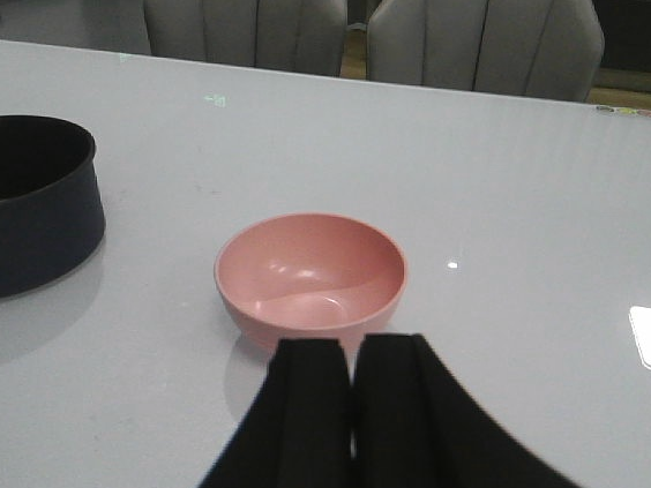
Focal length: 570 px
How far does point (536,400) lie from the point of view of this shot? Answer: 0.380m.
depth from camera for point (44,340) Answer: 0.416m.
0.63m — is point (119,453) closer than that to the camera? Answer: Yes.
how far away is point (58,293) from the camera in this shot Answer: 0.458m.
How far from the camera would you say point (483,162) is? Answer: 0.673m.
